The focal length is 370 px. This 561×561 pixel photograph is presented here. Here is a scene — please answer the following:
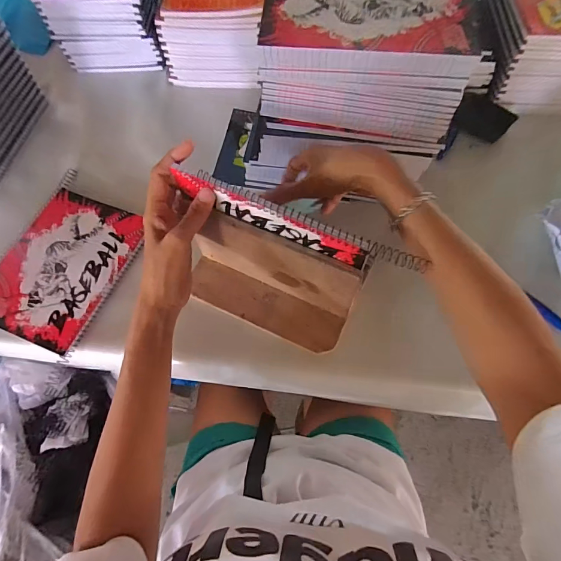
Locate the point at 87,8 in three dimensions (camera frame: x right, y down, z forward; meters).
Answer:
(-0.281, -0.396, 0.534)

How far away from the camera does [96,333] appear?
17.37 inches

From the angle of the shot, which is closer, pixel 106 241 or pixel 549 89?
pixel 106 241

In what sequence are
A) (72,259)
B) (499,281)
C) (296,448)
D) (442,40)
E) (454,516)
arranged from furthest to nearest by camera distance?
(454,516), (296,448), (72,259), (442,40), (499,281)

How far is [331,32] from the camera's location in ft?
1.085

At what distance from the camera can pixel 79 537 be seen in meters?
0.307

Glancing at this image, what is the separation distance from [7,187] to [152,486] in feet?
1.500

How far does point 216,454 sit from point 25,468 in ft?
0.801

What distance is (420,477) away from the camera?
109.0 centimetres

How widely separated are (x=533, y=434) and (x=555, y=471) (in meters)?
0.027

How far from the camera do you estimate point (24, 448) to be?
48.0 cm

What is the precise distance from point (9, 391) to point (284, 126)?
49.1cm

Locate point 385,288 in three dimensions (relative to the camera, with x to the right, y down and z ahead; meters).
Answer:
(0.137, 0.011, 0.477)

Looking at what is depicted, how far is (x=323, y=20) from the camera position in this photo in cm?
33.9

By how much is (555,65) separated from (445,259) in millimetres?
415

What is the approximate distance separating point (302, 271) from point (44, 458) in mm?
440

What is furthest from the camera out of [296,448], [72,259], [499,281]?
[296,448]

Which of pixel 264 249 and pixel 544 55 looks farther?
pixel 544 55

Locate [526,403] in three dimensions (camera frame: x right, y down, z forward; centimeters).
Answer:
(18.1, 9.0, 26.9)

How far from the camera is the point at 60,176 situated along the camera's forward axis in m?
0.516

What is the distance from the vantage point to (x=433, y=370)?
18.19 inches

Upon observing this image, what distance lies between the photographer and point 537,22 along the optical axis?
47.2cm
